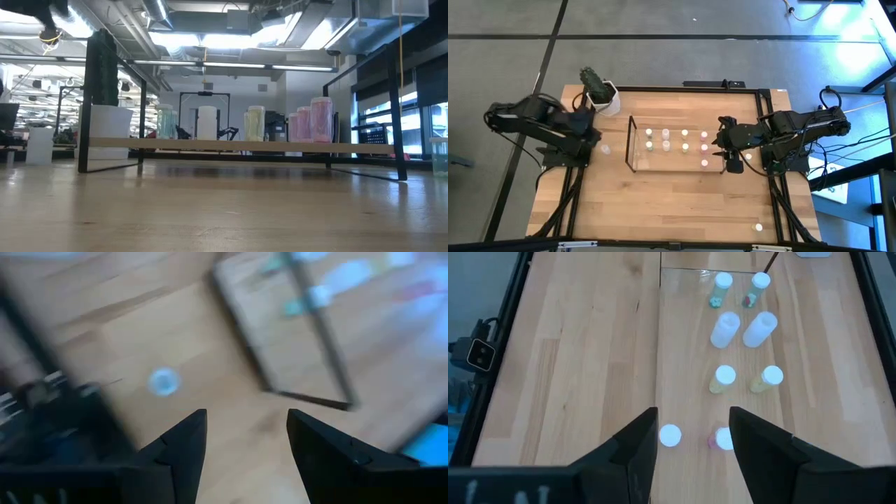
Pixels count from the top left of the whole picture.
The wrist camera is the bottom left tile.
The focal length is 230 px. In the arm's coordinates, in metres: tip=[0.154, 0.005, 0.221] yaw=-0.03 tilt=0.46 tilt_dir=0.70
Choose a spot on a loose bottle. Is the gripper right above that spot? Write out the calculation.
Loose bottle: pixel (163, 381)
Spot straight below the gripper: (177, 386)
Gap right in the image ≈ -0.020 m
Gap up in the image ≈ 0.006 m
Image right, in the arm's axes = (cos(yaw), sin(yaw)) = (cos(-0.03), sin(-0.03)) = (1.000, -0.030)
Image up, in the arm's axes = (-sin(yaw), cos(yaw)) = (0.030, 1.000)
Move = gap right × image right + gap up × image up = -0.020 × (1.000, -0.030) + 0.006 × (0.030, 1.000) = (-0.020, 0.007) m
Goal = tip + move = (0.154, 0.005) + (-0.020, 0.007) = (0.134, 0.012) m
Length of the move = √((-0.020)² + 0.007²) = 0.021 m
Lined up (within 0.02 m)? 0.021 ≥ 0.02, so no
